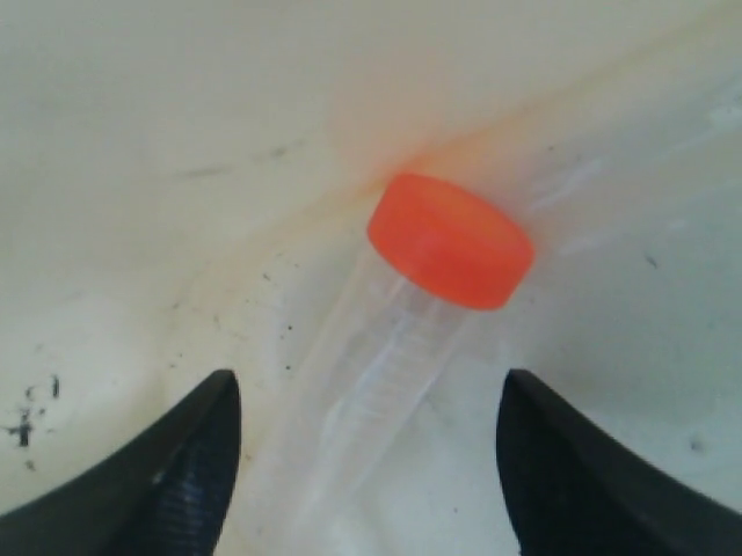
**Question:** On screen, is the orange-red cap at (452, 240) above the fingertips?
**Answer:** Yes

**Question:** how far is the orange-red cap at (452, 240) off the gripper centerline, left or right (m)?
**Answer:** Right 0.017 m

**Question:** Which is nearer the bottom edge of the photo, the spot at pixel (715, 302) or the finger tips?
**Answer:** The finger tips

